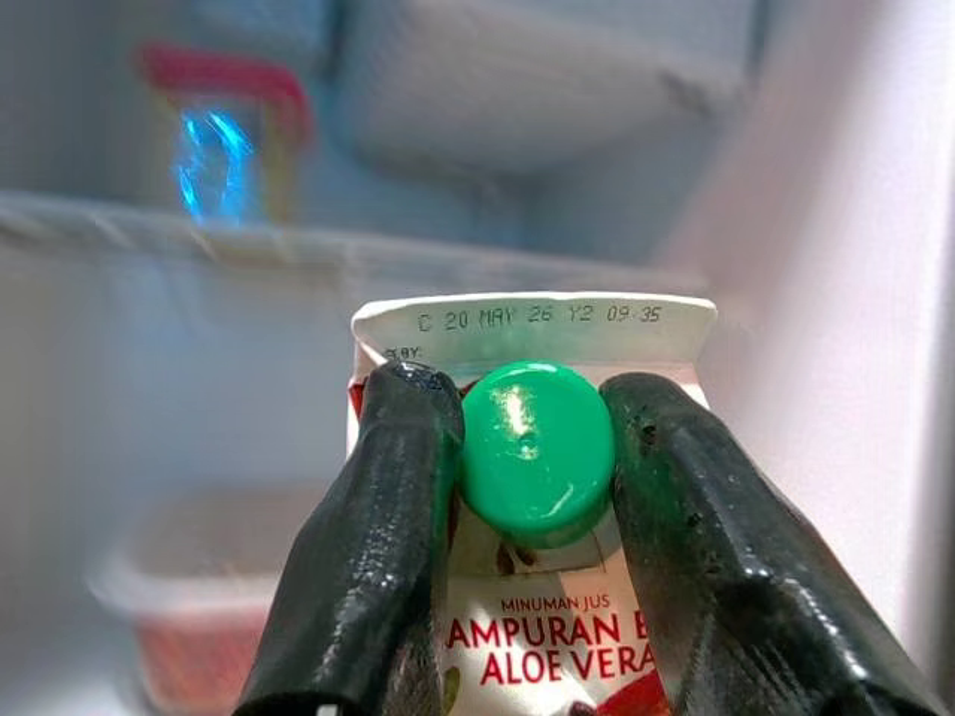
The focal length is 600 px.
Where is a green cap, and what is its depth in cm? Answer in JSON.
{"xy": [539, 436], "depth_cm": 9.0}
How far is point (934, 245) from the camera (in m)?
0.209
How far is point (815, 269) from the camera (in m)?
0.250
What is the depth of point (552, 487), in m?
0.087
